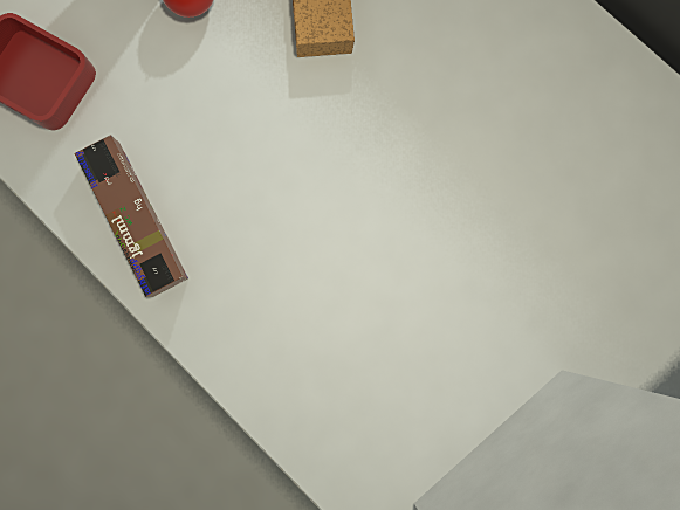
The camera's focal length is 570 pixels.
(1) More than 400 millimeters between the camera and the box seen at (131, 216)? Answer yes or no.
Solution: yes
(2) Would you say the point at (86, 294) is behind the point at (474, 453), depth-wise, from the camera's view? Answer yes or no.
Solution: yes
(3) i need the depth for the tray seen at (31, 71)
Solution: 675 millimeters
